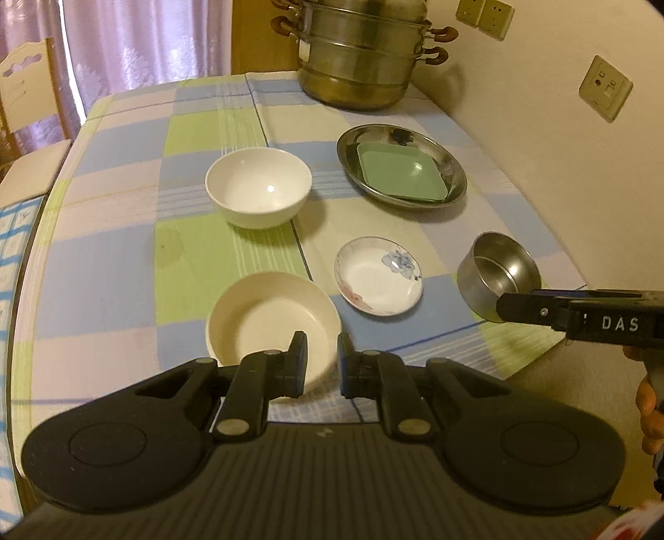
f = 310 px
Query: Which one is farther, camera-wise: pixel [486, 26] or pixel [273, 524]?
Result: Pixel [486, 26]
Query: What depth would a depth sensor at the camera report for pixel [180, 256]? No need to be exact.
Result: ~13 inches
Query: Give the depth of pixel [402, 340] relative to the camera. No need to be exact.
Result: ~12 inches
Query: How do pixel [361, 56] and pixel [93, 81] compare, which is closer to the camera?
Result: Pixel [361, 56]
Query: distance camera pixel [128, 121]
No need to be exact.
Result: ~20 inches
